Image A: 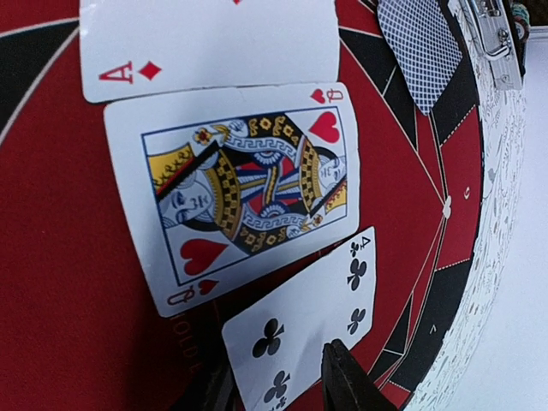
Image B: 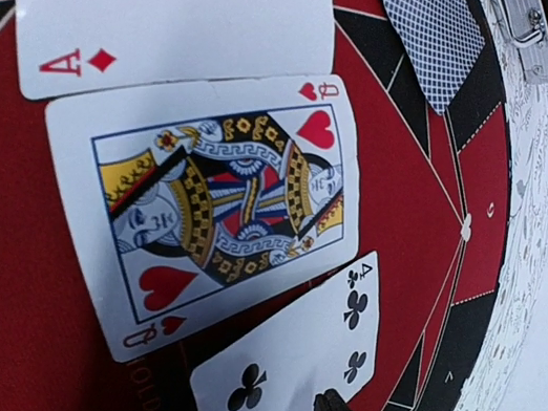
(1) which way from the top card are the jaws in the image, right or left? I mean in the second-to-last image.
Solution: right
